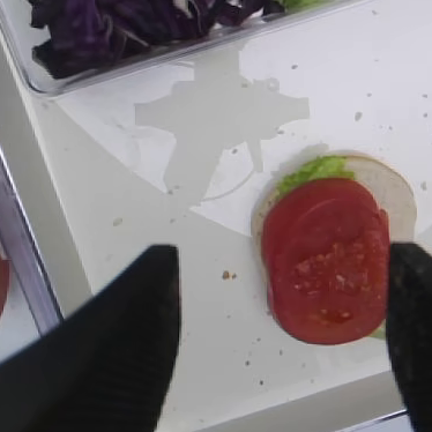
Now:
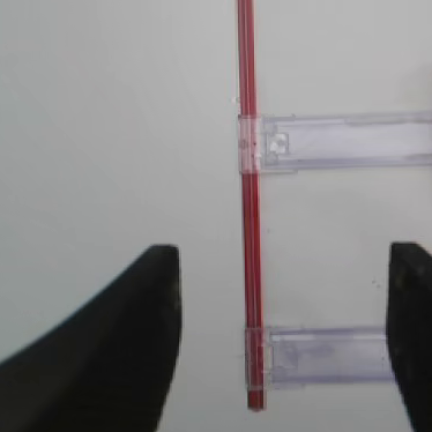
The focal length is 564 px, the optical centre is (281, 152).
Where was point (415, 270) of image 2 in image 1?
on the gripper
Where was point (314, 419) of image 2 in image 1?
out of view
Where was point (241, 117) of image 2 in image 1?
out of view
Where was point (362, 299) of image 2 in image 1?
out of view
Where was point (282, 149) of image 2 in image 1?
out of view
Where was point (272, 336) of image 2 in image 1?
out of view
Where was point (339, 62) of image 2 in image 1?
out of view
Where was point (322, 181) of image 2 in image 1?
out of view
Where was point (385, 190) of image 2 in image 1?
out of view
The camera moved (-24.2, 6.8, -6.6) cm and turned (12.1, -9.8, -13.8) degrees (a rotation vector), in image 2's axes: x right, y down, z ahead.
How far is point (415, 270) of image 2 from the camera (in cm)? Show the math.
In image 1: it moves with the camera, so can't triangulate
Depth by eye ≈ 10.1 cm
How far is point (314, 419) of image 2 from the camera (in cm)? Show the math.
In image 1: out of view, so can't triangulate
Depth by eye ≈ 36.6 cm
